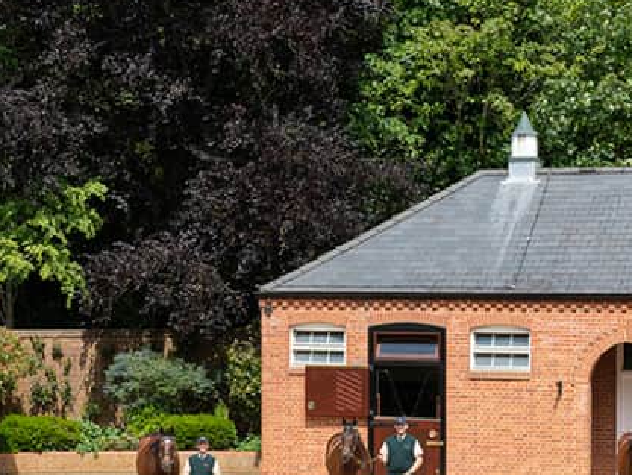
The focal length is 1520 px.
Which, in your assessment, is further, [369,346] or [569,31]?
[569,31]

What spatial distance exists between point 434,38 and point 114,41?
27.5 ft

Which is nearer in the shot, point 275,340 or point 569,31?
point 275,340

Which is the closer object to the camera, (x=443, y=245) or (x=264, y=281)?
(x=443, y=245)

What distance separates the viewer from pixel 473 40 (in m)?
39.3

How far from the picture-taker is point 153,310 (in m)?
35.8

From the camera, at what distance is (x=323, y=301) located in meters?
29.7

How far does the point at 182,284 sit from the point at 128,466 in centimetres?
433

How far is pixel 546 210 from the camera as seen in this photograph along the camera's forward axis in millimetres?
30714

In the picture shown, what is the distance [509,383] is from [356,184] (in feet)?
27.7

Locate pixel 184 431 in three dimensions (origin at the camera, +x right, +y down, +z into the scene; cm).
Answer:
(-285, 421, 3280)

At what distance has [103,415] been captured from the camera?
35661 millimetres

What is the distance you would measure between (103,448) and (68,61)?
915cm

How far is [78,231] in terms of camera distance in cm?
3804

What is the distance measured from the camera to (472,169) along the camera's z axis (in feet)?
136

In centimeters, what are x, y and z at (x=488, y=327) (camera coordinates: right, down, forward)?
(323, 169, 2889)

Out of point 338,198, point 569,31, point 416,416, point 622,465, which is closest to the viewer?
point 622,465

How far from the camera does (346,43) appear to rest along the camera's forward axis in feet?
133

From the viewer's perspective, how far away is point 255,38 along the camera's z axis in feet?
114

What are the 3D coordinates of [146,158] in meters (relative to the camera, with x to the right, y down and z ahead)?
(-4.37, -2.03, 39.12)

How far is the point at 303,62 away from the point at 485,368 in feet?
33.1

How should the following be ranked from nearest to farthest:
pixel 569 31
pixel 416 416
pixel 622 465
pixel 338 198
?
pixel 622 465 < pixel 416 416 < pixel 338 198 < pixel 569 31

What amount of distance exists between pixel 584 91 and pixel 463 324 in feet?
43.9
